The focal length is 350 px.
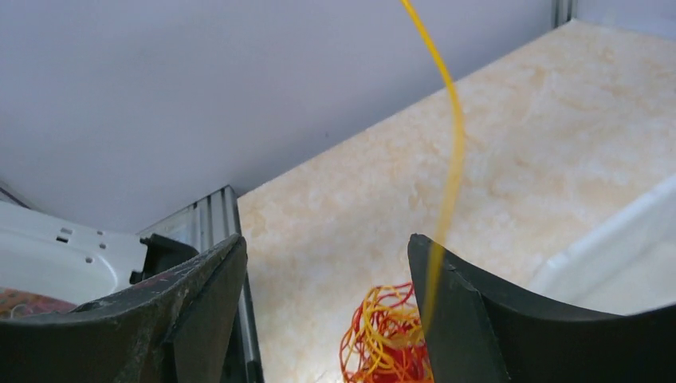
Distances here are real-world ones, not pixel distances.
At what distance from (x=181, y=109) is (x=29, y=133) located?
0.22 m

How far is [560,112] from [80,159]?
73.4cm

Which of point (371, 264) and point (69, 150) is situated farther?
point (69, 150)

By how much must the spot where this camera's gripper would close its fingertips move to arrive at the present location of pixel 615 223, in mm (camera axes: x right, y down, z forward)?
(221, 2, 117)

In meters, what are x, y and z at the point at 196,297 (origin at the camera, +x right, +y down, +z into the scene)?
(-0.040, 0.029, 0.096)

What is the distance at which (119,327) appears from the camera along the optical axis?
0.06 meters

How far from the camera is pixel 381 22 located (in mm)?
576

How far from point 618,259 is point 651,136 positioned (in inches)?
7.72

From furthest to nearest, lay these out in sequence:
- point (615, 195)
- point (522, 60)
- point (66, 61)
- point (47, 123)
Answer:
point (522, 60) → point (47, 123) → point (66, 61) → point (615, 195)

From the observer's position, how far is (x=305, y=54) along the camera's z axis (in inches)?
22.35

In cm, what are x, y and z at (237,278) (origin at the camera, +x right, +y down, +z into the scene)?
(-4.0, 3.3, 13.7)

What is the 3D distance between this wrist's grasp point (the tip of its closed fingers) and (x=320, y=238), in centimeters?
33.5

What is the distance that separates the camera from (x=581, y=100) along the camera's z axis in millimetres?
479

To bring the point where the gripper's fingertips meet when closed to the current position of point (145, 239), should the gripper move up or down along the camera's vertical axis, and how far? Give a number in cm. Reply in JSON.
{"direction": "down", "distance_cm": 2.5}

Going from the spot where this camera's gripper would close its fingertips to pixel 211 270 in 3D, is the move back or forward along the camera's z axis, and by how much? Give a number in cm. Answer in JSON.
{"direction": "back", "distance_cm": 4.2}

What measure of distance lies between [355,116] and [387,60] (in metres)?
0.12

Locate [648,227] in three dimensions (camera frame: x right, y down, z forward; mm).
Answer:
(262, 28, 287)

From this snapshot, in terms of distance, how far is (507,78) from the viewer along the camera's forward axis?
57.9 centimetres

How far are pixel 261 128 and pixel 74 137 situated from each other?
28.9cm

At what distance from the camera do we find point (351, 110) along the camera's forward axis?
2.133 ft

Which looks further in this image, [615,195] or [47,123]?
[47,123]

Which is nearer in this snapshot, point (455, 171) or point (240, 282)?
point (240, 282)

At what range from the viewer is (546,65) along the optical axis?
562 mm

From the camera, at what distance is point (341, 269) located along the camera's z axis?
43.2cm

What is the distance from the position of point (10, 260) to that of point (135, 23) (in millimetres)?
355

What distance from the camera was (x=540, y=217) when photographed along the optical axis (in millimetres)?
380

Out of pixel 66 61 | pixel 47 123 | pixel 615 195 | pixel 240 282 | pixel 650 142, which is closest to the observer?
pixel 240 282
